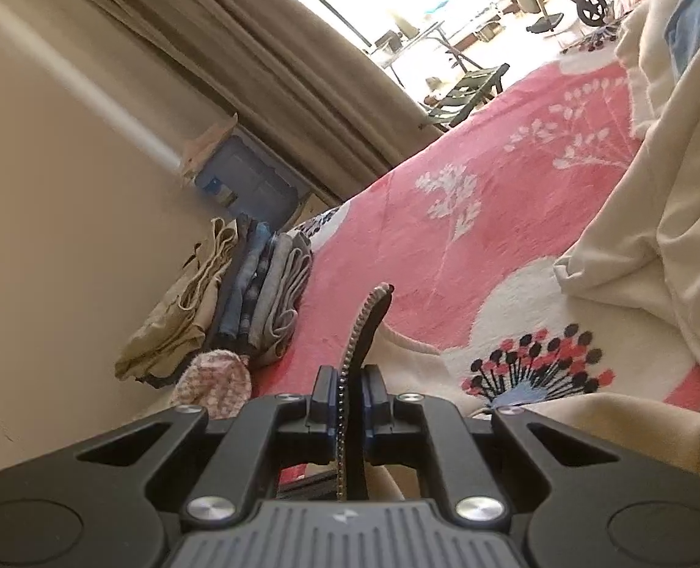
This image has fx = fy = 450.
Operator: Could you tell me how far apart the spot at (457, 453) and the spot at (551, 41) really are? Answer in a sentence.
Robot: As the crow flies, the spot at (457, 453) to the spot at (551, 41) is 231.1 cm.
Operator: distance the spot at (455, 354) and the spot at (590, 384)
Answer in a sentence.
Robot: From the spot at (455, 354) to the spot at (590, 384) it is 12.5 cm.
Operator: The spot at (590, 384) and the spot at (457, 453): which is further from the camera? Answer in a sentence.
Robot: Seen from the camera, of the spot at (590, 384) and the spot at (457, 453) the further one is the spot at (590, 384).
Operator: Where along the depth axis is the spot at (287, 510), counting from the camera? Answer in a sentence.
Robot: The depth of the spot at (287, 510) is 5.9 cm.
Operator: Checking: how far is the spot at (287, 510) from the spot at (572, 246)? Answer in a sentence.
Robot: The estimated distance from the spot at (572, 246) to the spot at (287, 510) is 29.2 cm.
